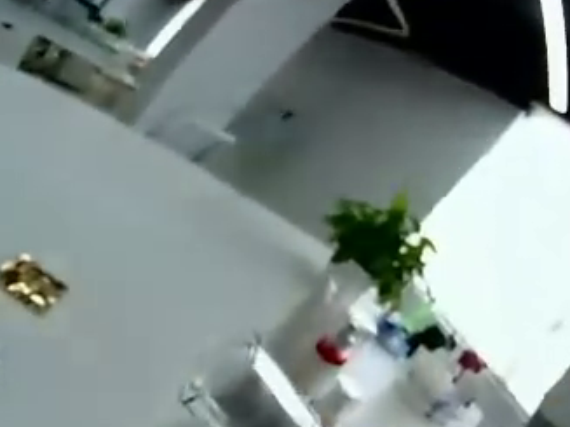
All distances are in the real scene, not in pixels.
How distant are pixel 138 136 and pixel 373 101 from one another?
2.49m

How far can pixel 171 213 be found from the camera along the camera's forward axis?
715mm

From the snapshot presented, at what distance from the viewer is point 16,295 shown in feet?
0.84

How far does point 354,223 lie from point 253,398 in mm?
1038

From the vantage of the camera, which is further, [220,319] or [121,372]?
[220,319]

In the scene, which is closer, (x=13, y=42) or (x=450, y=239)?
(x=13, y=42)

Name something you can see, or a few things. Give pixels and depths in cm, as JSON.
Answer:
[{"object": "potted plant", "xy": [377, 237], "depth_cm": 107.6}, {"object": "gold packet", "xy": [30, 277], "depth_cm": 28.7}]

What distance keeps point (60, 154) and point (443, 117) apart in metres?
2.83

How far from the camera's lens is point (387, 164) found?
112.44 inches

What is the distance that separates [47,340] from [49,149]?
1.397ft

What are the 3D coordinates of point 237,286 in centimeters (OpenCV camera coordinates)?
(-8.4, 13.0, 65.0)

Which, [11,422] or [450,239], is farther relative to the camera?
[450,239]

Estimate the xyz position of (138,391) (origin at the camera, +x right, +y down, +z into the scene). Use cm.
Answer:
(-12.9, 15.1, 27.7)

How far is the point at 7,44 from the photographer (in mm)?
1518

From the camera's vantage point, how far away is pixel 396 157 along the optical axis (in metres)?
2.84

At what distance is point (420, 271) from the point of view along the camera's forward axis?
3.571ft

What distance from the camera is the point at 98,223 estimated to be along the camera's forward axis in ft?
1.55

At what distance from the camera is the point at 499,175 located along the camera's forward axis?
2364 millimetres
